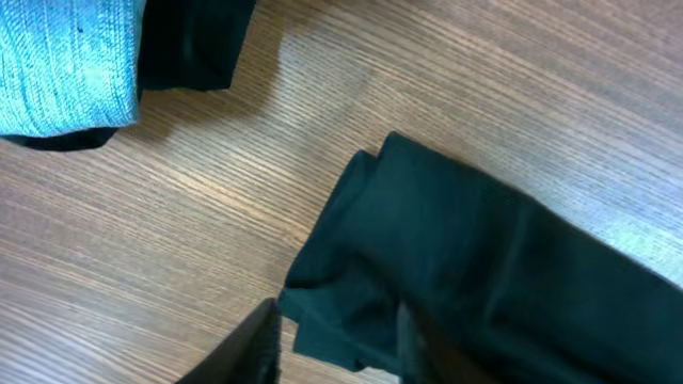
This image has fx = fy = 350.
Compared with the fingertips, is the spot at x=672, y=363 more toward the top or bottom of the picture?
bottom

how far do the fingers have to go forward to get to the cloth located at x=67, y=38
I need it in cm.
3.0

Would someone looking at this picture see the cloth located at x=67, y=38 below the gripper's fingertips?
no

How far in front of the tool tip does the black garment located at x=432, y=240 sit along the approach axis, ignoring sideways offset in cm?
8.2

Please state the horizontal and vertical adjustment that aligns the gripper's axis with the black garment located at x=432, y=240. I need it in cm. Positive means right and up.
[4.8, -3.0]

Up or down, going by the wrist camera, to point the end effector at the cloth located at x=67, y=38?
up

